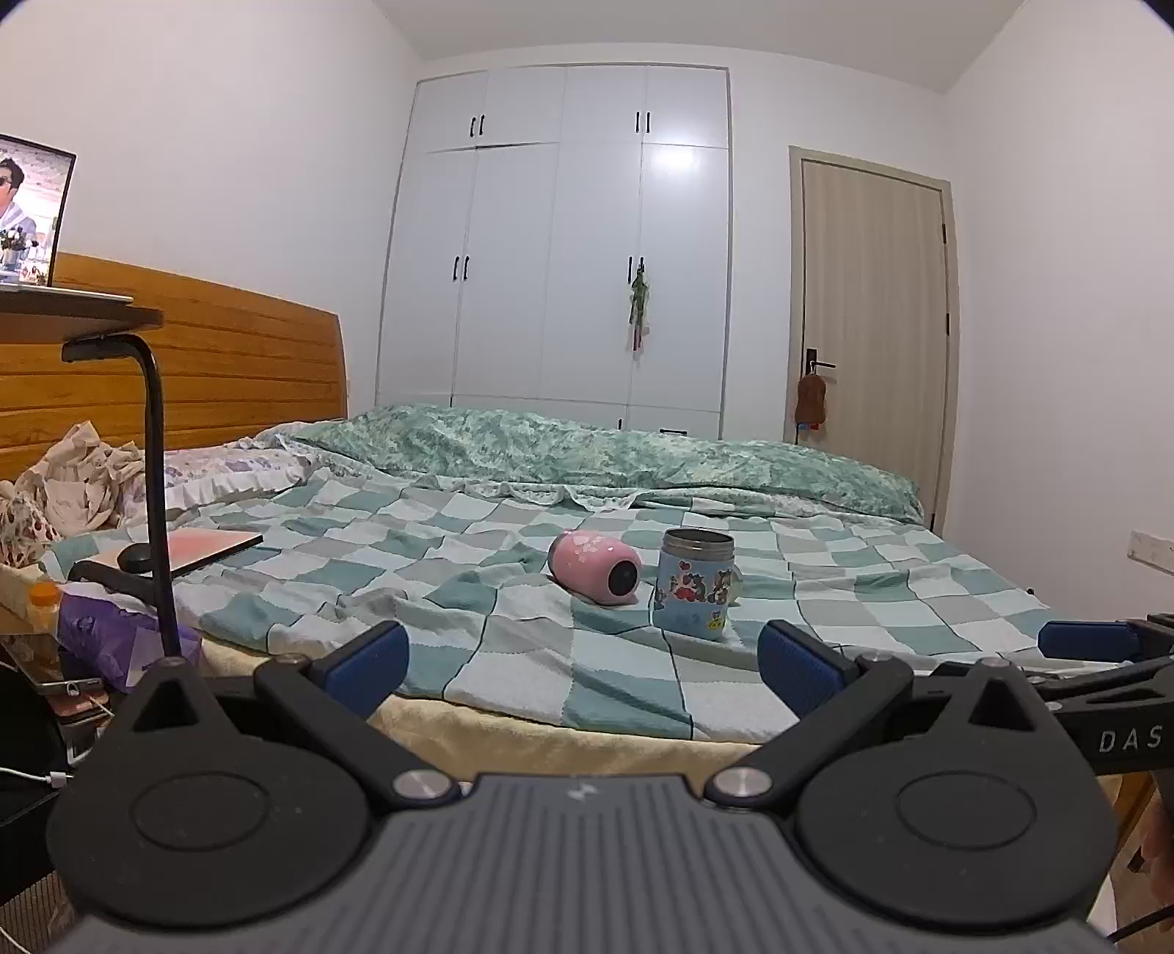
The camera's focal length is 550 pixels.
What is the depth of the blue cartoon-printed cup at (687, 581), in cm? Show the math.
Physical span ≈ 8.3 cm
Edges: (657, 577), (734, 588)
Apparent span = √((734 − 657)² + (588 − 577)²) = 78 px
Depth = focal length × physical span / apparent span = 550 × 8.3 / 78 = 58.5 cm
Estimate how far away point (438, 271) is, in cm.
251.6
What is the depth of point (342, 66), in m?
1.732
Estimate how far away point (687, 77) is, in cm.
219.5
